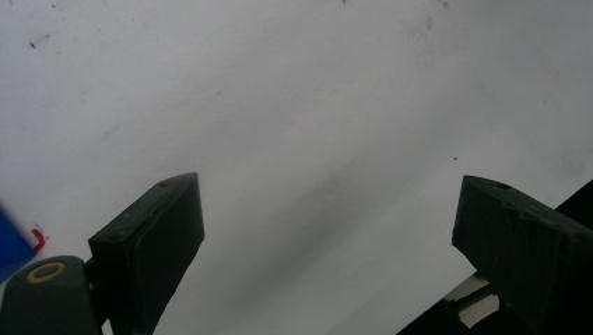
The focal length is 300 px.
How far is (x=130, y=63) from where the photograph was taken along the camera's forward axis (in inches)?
5.77

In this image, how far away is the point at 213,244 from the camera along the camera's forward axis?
15.0 centimetres

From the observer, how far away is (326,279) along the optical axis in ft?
0.502

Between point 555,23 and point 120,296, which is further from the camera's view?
point 555,23

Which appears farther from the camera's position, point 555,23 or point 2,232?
point 555,23

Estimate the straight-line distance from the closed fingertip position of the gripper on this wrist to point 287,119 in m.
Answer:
0.051

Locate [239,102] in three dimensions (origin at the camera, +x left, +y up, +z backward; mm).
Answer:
(28, 32, -150)

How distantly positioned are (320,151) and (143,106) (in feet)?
0.294

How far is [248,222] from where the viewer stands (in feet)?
0.494

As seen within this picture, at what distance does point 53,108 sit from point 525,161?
0.238 m

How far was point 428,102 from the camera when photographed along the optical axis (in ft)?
0.508

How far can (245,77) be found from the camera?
15.0cm

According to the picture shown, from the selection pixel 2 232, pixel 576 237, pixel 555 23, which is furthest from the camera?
pixel 555 23

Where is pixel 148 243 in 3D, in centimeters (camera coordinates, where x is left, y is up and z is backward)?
(3.3, -1.7, -6.6)

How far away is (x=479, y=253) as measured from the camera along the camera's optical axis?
0.082 meters

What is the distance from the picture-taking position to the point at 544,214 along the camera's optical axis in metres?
0.066

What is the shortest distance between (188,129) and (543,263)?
141 millimetres

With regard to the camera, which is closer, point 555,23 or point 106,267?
point 106,267

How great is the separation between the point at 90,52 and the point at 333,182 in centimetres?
13.4

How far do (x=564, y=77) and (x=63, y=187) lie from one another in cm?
26.0

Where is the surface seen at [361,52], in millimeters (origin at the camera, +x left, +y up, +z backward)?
(-33, 58, -153)

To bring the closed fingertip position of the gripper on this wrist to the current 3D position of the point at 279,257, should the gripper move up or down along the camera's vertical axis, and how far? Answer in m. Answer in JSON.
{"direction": "down", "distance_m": 0.037}

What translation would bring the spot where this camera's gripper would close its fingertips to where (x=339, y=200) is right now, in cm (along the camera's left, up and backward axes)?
(-1.2, -0.9, -3.9)

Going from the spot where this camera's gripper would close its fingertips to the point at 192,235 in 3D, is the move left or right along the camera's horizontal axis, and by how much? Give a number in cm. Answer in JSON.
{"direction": "left", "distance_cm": 4.1}

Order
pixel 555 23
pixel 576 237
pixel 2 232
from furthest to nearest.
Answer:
pixel 555 23, pixel 2 232, pixel 576 237

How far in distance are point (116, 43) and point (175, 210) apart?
0.367 feet

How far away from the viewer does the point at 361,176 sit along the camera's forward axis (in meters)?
0.153
